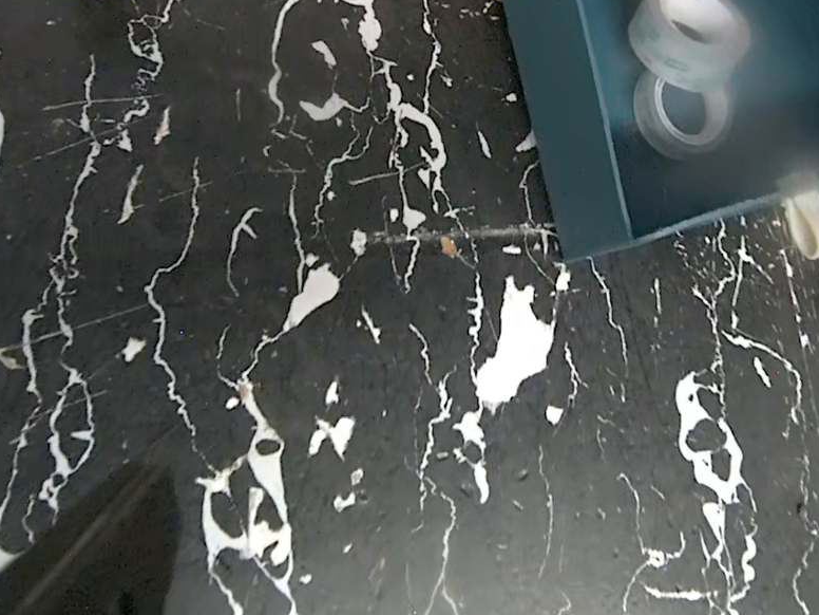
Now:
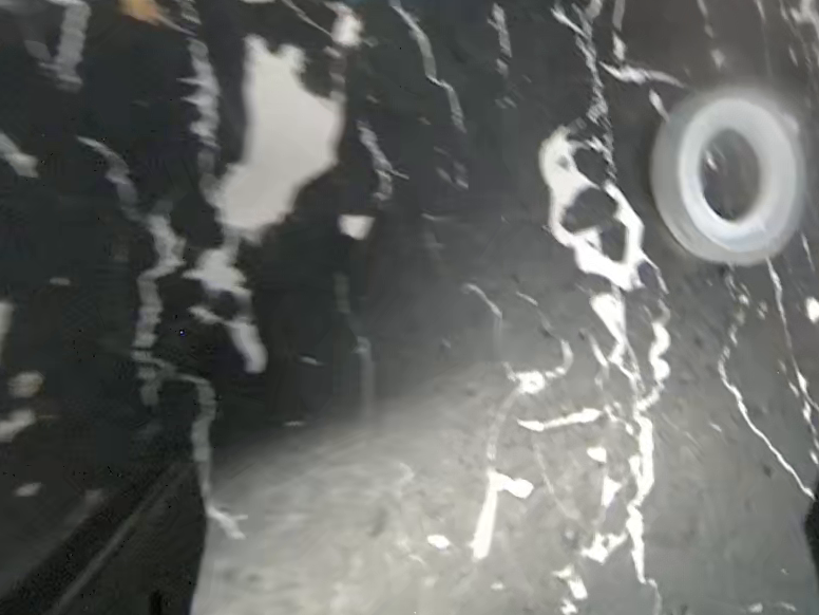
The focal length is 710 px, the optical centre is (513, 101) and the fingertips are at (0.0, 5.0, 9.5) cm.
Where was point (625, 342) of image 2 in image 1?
[724, 545]
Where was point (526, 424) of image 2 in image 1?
[649, 590]
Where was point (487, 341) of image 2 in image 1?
[629, 519]
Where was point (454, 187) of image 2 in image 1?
[617, 400]
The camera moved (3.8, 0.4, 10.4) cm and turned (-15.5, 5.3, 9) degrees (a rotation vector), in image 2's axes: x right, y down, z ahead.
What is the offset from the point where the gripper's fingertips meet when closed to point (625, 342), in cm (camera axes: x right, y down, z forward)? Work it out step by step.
Same point in image 1: (724, 545)
Lens distortion: small, but non-square pixels can throw off triangulation
Depth by eye ≈ 18.7 cm
Right of the camera ≈ 3.0 cm
Down from the camera ≈ 6.0 cm
From the fingertips = (right, down, depth) − fingertips = (3.0, 6.0, 18.7) − (0.0, 5.0, 9.5) = (3.0, 1.0, 9.2) cm
Would closing now pinch that exact spot? no
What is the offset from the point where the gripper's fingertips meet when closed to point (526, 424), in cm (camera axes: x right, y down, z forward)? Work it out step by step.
Same point in image 1: (649, 590)
Lens distortion: small, but non-square pixels can throw off triangulation
Depth by eye ≈ 17.5 cm
Right of the camera ≈ 0.3 cm
Down from the camera ≈ 7.5 cm
From the fingertips = (right, down, depth) − fingertips = (0.3, 7.5, 17.5) − (0.0, 5.0, 9.5) = (0.3, 2.5, 8.0) cm
Would closing now pinch that exact spot? no
